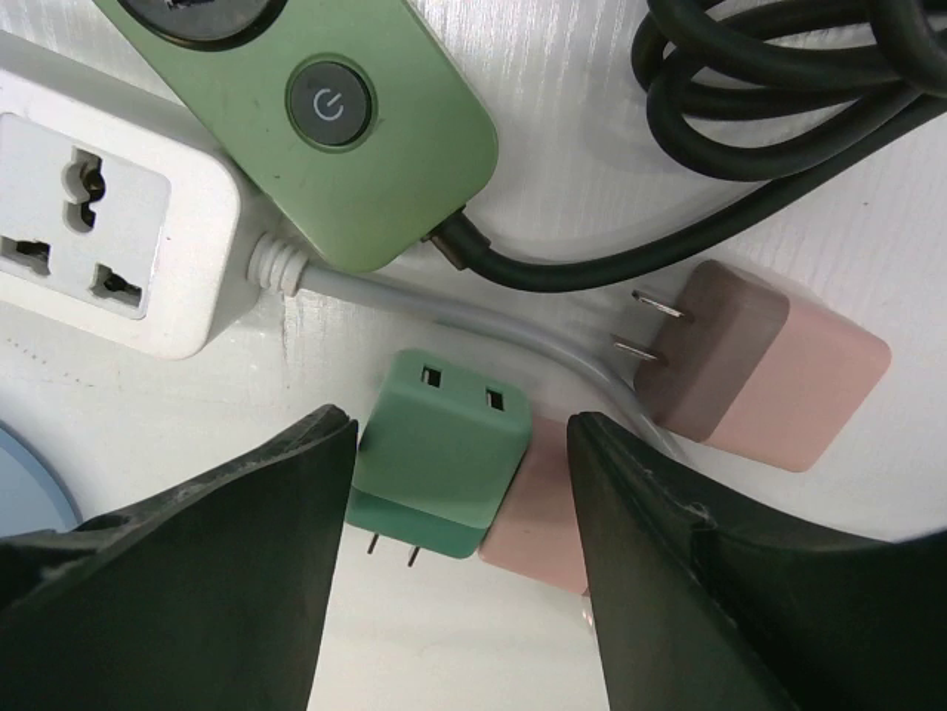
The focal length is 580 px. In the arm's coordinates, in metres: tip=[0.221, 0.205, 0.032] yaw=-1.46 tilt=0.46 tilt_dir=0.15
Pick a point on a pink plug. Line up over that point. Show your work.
Pink plug: pixel (762, 363)
Where the gripper would land: (459, 423)
Gap right in the picture: about 0.070 m
Gap up in the picture: about 0.021 m
Picture right, in the arm's axes = (cos(yaw), sin(yaw)) = (cos(-1.46), sin(-1.46)) = (0.111, -0.994)
Picture up, in the arm's axes = (-sin(yaw), cos(yaw)) = (0.994, 0.111)
Move = gap right * picture right + gap up * picture up = 0.070 * (0.111, -0.994) + 0.021 * (0.994, 0.111) = (0.029, -0.067) m
Goal = tip + move = (0.221, 0.205) + (0.029, -0.067) = (0.250, 0.138) m
Length of the move = sqrt(0.029^2 + (-0.067)^2) = 0.073 m
Lined up to begin with (within 0.02 m)? 0.073 >= 0.02, so no
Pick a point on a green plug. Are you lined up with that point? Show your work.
Green plug: pixel (444, 452)
Where the gripper would land: (459, 423)
Gap right in the picture: about -0.003 m
Gap up in the picture: about -0.003 m
Picture right, in the arm's axes = (cos(yaw), sin(yaw)) = (cos(-1.46), sin(-1.46)) = (0.111, -0.994)
Picture up, in the arm's axes = (-sin(yaw), cos(yaw)) = (0.994, 0.111)
Move = gap right * picture right + gap up * picture up = -0.003 * (0.111, -0.994) + (-0.003) * (0.994, 0.111) = (-0.003, 0.003) m
Goal = tip + move = (0.221, 0.205) + (-0.003, 0.003) = (0.218, 0.208) m
Length of the move = sqrt((-0.003)^2 + 0.003^2) = 0.004 m
Lined up (within 0.02 m)? 0.004 < 0.02, so yes
